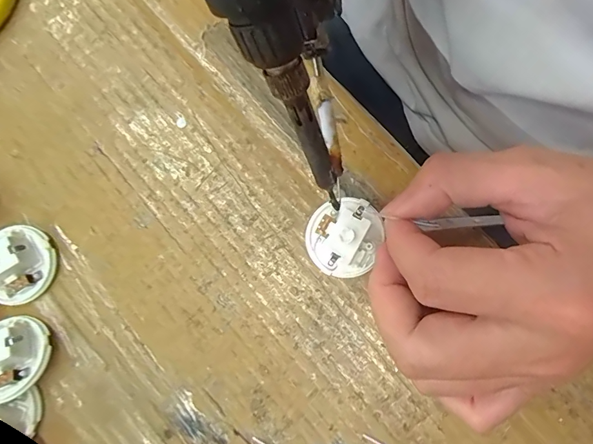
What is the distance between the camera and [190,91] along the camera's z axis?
0.22 meters

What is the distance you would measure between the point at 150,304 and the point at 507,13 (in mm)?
259

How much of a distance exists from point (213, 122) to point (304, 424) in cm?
15.8

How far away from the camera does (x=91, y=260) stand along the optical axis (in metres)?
0.22

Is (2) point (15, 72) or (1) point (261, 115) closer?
(1) point (261, 115)

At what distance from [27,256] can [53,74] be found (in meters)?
0.10

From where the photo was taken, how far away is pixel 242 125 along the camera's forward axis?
213 millimetres

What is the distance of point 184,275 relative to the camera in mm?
208

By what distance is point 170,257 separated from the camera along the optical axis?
21.0cm

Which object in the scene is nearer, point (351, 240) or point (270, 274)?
point (351, 240)

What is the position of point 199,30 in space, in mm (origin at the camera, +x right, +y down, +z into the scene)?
(-51, -105, 224)

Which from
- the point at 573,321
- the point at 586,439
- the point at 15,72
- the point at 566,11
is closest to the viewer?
the point at 573,321

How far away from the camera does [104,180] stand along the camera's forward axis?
0.726 ft

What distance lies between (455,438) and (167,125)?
0.21 metres

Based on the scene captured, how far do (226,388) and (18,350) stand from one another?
0.309 ft

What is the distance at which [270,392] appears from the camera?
0.629 ft

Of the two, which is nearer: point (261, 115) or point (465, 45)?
point (261, 115)

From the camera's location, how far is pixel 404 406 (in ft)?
0.59

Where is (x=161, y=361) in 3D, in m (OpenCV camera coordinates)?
(-0.063, 0.068, 0.202)

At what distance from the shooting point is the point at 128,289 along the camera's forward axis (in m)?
0.21

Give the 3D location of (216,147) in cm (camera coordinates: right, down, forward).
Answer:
(-4.0, -3.9, 21.4)

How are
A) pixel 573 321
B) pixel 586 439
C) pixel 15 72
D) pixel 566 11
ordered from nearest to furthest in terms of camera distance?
1. pixel 573 321
2. pixel 586 439
3. pixel 566 11
4. pixel 15 72

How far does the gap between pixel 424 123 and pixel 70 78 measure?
259 millimetres
